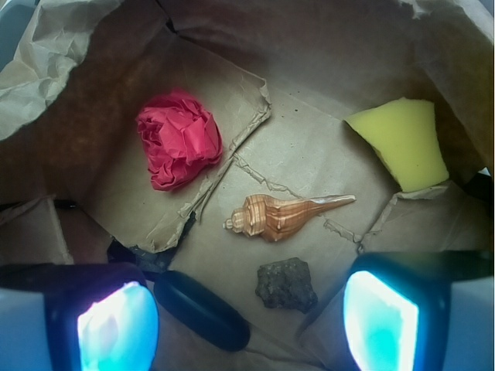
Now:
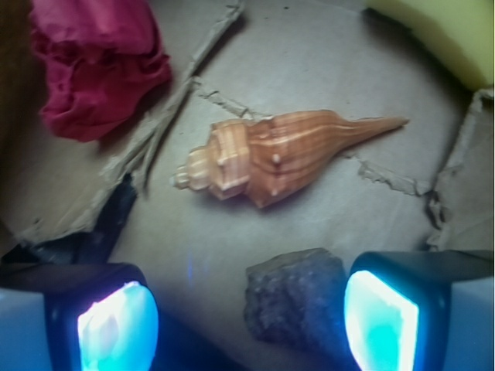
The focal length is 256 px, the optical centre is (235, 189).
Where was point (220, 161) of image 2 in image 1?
[251, 223]
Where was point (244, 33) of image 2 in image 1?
[267, 126]
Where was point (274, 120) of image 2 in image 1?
[279, 209]
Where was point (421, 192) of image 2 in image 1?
[355, 241]
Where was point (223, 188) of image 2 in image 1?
[250, 234]
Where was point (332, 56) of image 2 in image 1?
[320, 150]
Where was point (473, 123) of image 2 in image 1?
[390, 210]
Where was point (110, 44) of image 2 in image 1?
[200, 158]
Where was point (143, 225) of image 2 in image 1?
[197, 239]
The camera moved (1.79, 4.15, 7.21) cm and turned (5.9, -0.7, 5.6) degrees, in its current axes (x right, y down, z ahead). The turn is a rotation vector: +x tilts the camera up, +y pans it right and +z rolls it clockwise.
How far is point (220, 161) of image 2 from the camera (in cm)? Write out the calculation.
Match in image 1: (251, 223)
Lens distortion: small
With the camera's turn undone = (251, 223) rotated by (-5.9, 0.7, -5.6) degrees = (259, 248)
Parallax in y = 248 - 161 = 87 px
Pixels from centre = 248 - 189 = 59 px
Depth = (focal length * move down - pixels from centre * move ahead) / parallax = (256 * 4.15 - 59 * 7.21) / 87 = (1062.4 - 425.39) / 87 = 637.01 / 87 = 7.3 cm
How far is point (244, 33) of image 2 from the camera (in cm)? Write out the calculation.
Match in image 1: (267, 126)
Lens distortion: small
With the camera's turn undone = (267, 126) rotated by (-5.9, 0.7, -5.6) degrees = (265, 150)
Parallax in y = 150 - 33 = 117 px
Pixels from centre = 150 - 189 = -39 px
Depth = (focal length * move down - pixels from centre * move ahead) / parallax = (256 * 4.15 - (-39) * 7.21) / 117 = (1062.4 - (-281.19)) / 117 = 1343.59 / 117 = 11.5 cm
